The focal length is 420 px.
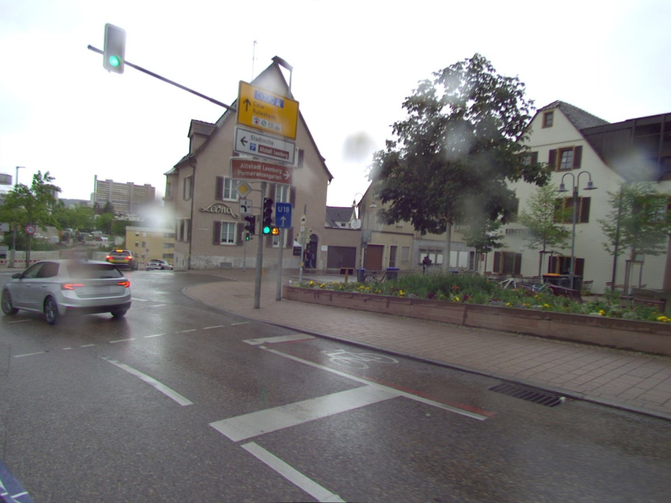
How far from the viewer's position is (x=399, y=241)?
3995cm

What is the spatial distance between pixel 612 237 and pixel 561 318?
14694mm

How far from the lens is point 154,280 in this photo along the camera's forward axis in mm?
9782

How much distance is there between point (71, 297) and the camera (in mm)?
8531

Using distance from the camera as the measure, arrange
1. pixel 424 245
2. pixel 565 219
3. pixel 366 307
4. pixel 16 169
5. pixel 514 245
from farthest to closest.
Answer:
pixel 424 245 > pixel 16 169 > pixel 514 245 > pixel 565 219 > pixel 366 307

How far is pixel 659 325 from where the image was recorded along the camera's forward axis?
651 centimetres

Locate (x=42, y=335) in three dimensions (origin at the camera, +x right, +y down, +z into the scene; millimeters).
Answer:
(-5702, 1588, 7889)

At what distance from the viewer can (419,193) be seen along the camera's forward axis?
1338 cm

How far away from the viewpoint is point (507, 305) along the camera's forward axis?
8685 mm

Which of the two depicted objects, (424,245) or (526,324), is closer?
(526,324)

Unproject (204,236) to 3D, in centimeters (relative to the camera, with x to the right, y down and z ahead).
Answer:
(-958, -105, 2994)

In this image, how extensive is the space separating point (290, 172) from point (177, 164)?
25079mm

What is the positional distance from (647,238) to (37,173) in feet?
127

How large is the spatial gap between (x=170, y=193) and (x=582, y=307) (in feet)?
107

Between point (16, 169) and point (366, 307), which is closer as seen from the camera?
point (366, 307)

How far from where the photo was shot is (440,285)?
12.2 meters

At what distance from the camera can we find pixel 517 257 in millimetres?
26584

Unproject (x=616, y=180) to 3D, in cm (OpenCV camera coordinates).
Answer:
(1450, -359, 2229)

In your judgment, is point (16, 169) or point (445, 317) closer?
point (445, 317)

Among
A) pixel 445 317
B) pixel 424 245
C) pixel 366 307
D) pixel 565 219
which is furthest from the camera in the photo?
pixel 424 245

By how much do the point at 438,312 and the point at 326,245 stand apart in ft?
85.3

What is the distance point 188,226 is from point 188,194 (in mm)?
2848

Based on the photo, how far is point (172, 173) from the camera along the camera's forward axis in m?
34.5
